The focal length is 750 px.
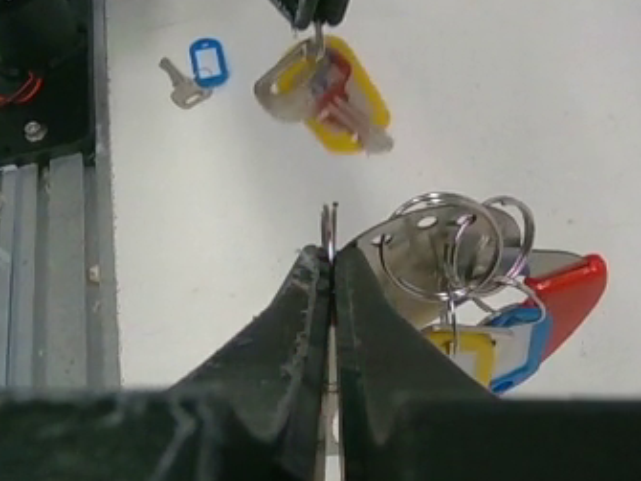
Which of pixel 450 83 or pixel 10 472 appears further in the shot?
pixel 450 83

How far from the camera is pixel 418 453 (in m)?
0.034

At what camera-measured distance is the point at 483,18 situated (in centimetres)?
49.6

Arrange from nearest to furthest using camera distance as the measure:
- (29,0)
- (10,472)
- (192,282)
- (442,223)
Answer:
(10,472)
(442,223)
(192,282)
(29,0)

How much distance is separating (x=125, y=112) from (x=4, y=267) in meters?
0.125

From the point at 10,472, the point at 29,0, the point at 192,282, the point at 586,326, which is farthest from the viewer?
the point at 29,0

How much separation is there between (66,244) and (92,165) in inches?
2.28

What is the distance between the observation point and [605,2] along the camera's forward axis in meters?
0.491

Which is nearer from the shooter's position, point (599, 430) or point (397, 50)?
point (599, 430)

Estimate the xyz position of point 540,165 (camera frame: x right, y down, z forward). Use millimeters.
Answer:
(128, -44, 428)

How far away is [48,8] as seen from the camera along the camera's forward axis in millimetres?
482

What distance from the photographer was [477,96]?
461mm

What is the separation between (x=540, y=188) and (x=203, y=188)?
7.79 inches

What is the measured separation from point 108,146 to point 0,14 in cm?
10.6

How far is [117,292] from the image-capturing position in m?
0.423

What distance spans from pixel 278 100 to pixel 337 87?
15 millimetres

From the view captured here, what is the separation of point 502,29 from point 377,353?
44.0cm

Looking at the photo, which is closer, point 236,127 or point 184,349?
point 184,349

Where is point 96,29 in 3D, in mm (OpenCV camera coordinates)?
(-165, -155, 541)

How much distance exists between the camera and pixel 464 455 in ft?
0.109

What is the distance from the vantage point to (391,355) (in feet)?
0.304

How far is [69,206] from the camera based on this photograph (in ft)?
1.514

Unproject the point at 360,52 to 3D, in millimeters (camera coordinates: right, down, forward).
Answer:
(27, -127, 494)
